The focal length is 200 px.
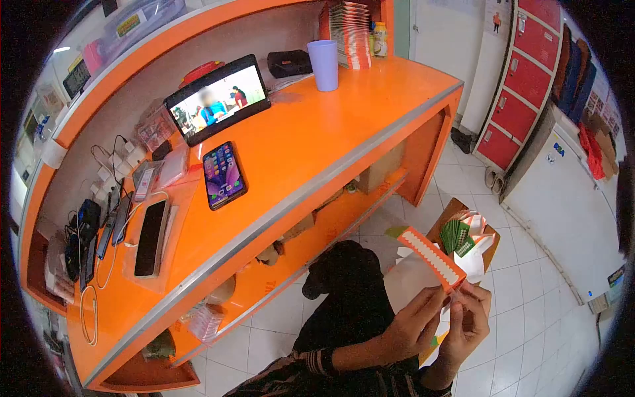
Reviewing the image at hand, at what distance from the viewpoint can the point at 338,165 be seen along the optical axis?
0.344 metres

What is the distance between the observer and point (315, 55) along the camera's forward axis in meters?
0.416

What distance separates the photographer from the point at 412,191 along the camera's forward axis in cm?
117.1

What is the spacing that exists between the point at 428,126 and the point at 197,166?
41.90 inches

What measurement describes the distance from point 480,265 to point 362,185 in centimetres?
72.4

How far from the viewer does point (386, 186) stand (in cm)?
111.0

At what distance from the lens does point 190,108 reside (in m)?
0.381

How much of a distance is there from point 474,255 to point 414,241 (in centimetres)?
43.4

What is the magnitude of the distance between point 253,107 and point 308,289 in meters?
0.662

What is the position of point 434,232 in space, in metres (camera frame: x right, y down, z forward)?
(0.429, 0.097, 0.682)

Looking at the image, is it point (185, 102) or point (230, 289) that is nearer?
point (185, 102)

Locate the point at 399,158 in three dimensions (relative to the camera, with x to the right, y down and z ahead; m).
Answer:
(0.431, -0.268, 1.048)

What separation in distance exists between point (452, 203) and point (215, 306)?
1.176 meters

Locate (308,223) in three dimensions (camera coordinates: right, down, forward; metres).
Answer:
(-0.064, 0.083, 1.005)

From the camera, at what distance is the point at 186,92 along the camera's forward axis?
34.9 cm

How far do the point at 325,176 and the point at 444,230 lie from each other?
53.4cm

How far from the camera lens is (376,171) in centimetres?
105.2

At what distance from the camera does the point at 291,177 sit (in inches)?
18.94

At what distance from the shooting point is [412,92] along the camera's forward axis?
3.319ft
